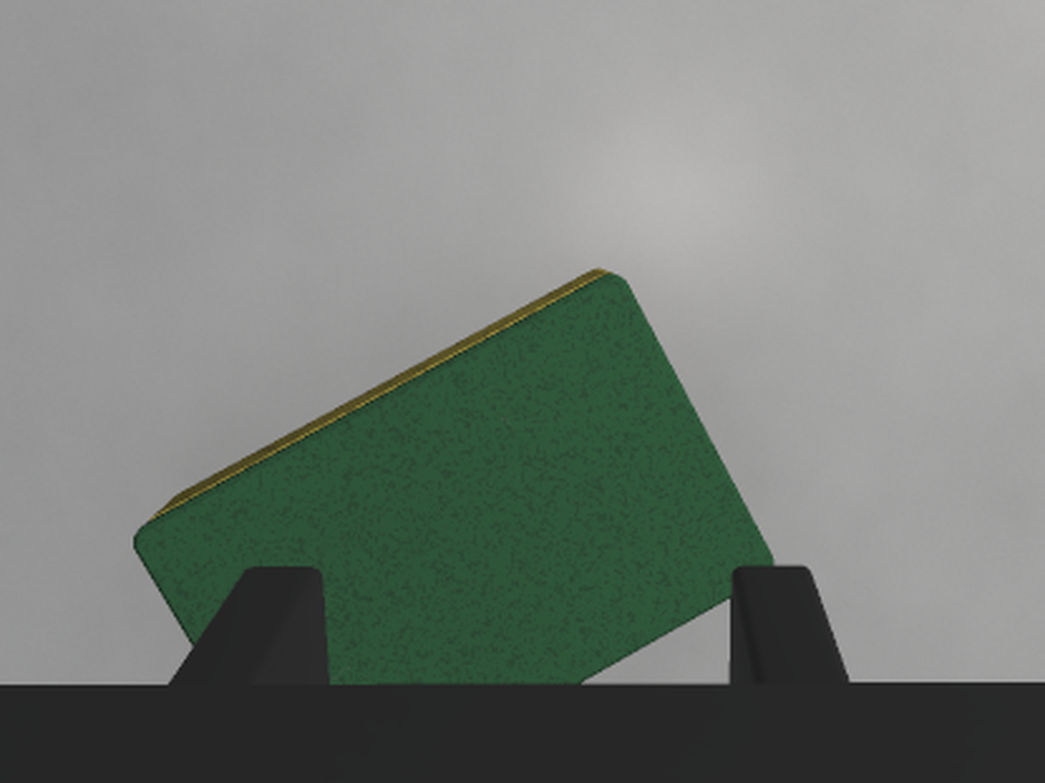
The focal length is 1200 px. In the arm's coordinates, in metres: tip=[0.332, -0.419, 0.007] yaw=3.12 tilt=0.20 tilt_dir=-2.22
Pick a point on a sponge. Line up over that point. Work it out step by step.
Sponge: at (484, 507)
Where the gripper would land: (506, 469)
Error right in the picture ≈ -0.004 m
Error up in the picture ≈ -0.007 m
Picture right, in the arm's axes = (cos(yaw), sin(yaw)) = (cos(3.12), sin(3.12)) = (-1.000, 0.022)
Picture up, in the arm's axes = (-sin(yaw), cos(yaw)) = (-0.022, -1.000)
Move = error right · picture right + error up · picture up = -0.004 · (-1.000, 0.022) + (-0.007) · (-0.022, -1.000) = (0.004, 0.007) m
New position = tip + move = (0.332, -0.419) + (0.004, 0.007) = (0.336, -0.412) m
Length of the move = √(0.004² + 0.007²) = 0.008 m
Already lined up (within 0.02 m)? 0.008 < 0.02, so yes
